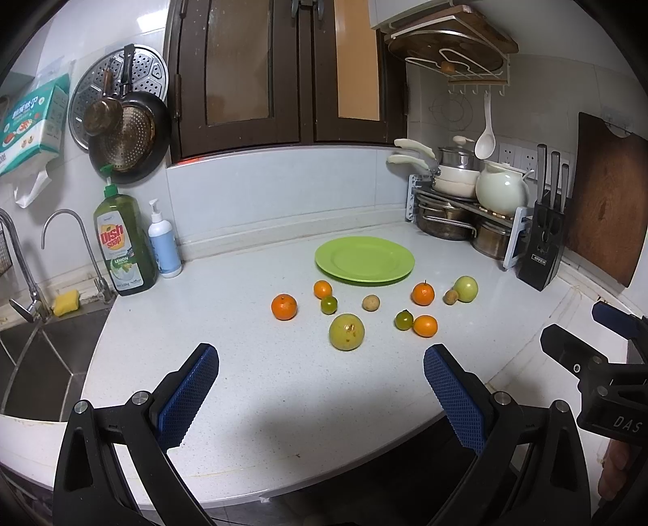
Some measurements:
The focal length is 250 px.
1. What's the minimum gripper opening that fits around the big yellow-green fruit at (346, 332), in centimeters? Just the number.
4.7
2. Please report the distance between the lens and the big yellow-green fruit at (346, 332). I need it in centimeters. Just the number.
31.1
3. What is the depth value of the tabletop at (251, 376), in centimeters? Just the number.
29.1
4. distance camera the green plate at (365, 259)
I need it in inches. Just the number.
22.0
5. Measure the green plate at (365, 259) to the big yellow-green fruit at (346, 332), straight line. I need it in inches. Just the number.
11.0
